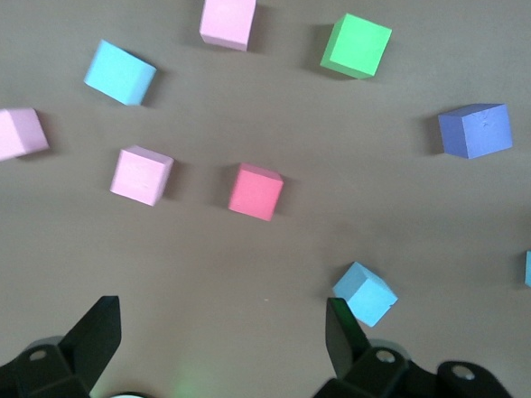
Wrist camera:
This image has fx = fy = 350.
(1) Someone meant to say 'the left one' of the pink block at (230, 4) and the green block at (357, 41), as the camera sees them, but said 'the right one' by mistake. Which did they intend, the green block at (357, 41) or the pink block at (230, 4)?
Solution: the pink block
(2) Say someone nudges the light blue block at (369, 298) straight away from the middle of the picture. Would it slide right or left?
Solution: right
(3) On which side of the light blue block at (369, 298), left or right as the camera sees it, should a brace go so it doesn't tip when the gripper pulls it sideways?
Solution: left
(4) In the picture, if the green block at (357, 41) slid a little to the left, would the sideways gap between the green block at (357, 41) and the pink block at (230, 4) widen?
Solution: no
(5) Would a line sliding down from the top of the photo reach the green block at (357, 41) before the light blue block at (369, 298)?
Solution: yes
